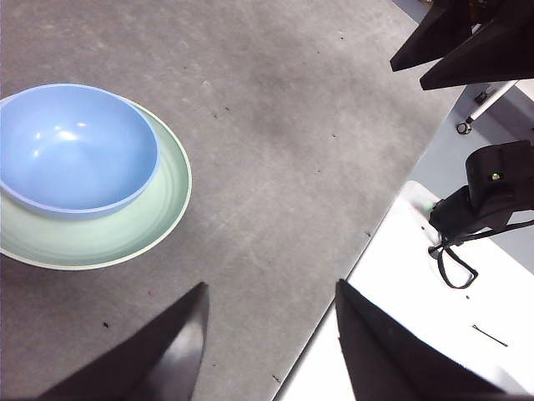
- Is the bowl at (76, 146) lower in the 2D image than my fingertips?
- no
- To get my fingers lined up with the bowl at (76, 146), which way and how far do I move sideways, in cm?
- left: 18.2 cm
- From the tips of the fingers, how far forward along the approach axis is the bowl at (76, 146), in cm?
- approximately 24.1 cm
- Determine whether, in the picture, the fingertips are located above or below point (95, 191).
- below
